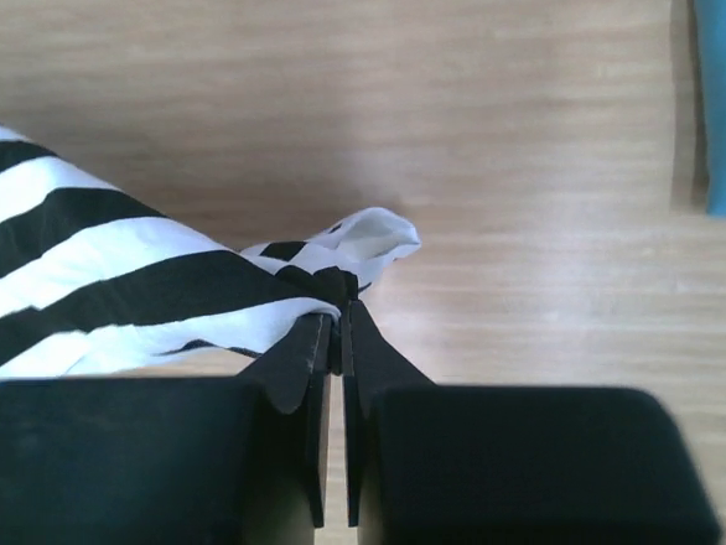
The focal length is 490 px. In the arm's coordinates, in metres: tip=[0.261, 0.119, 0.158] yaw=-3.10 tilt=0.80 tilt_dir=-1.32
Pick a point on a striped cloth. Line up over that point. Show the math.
Striped cloth: pixel (72, 279)
Where the gripper would land: (391, 256)
Offset right in the image ≈ -0.117 m
Offset up in the image ≈ 0.000 m
Image right, in the arm's axes = (cos(yaw), sin(yaw)) = (cos(-3.10), sin(-3.10)) = (-0.999, -0.042)
Image up, in the arm's axes = (-sin(yaw), cos(yaw)) = (0.042, -0.999)
Move = offset right * image right + offset up * image up = -0.117 * (-0.999, -0.042) + 0.000 * (0.042, -0.999) = (0.117, 0.005) m
Goal = tip + move = (0.261, 0.119) + (0.117, 0.005) = (0.378, 0.124) m
Length of the move = sqrt(0.117^2 + 0.005^2) = 0.117 m
Lined up before the move (within 0.02 m)? 0.117 >= 0.02, so no
